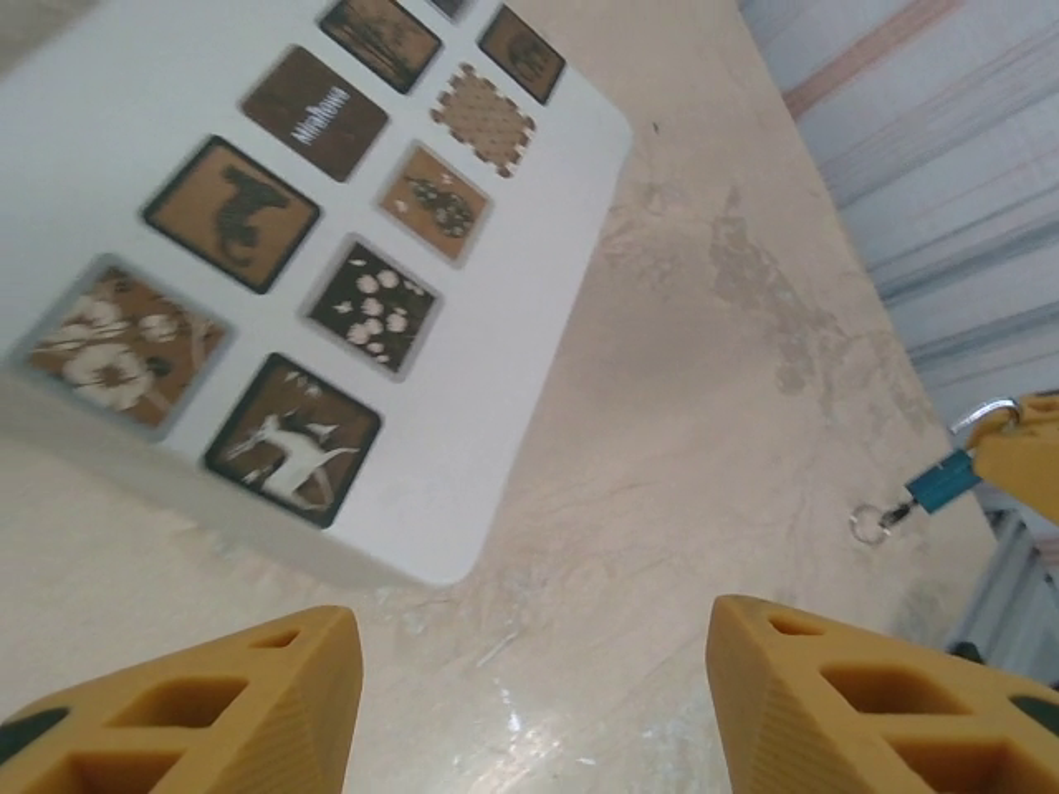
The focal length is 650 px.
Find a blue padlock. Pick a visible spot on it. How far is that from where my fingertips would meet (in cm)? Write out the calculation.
Where the fingertips would meet: at (528, 628), depth ≈ 9.4 cm
Blue padlock: at (945, 480), depth ≈ 24.1 cm
Forward = object depth − fingertip depth = 24.1 − 9.4 = 14.7 cm
Right of the fingertips ≈ 15.9 cm
Down from the fingertips ≈ -0.1 cm
Distance = √(forward² + right² + down²) = √(14.7² + 15.9² + (-0.1)²) = 21.7 cm
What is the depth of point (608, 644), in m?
0.323
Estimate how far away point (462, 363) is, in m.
0.220
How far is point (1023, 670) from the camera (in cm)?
55.7
